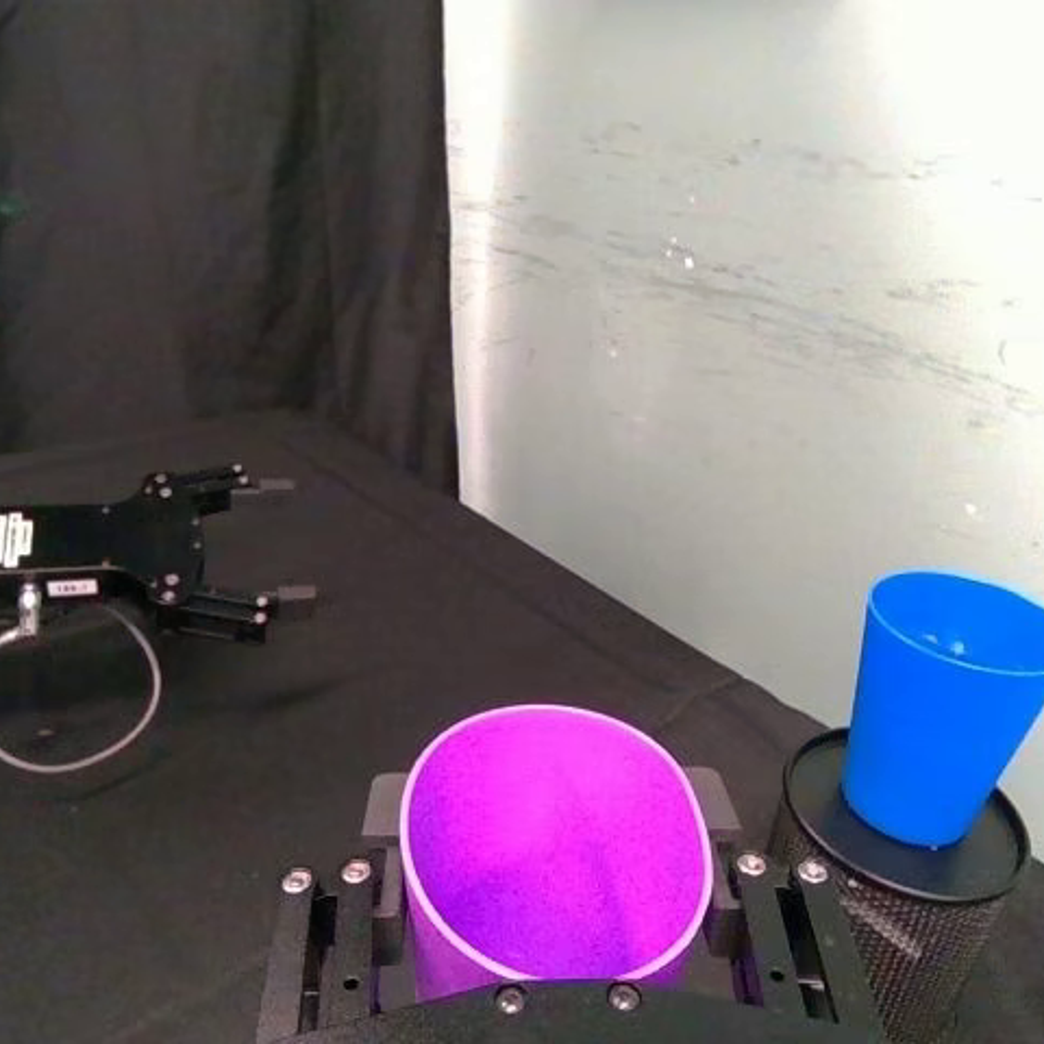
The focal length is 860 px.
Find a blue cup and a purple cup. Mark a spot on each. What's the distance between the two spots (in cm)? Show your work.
Blue cup: at (912, 716), depth ≈ 27.3 cm
Purple cup: at (555, 836), depth ≈ 16.9 cm
Offset in the image plane ≈ 12.3 cm
Depth offset = 27.3 - 16.9 = 10.4 cm
Distance = sqrt(offset in the image plane^2 + depth offset^2) = sqrt(12.3^2 + 10.4^2) = 16.1 cm
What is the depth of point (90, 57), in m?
0.752
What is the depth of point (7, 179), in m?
0.761
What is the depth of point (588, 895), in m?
0.168
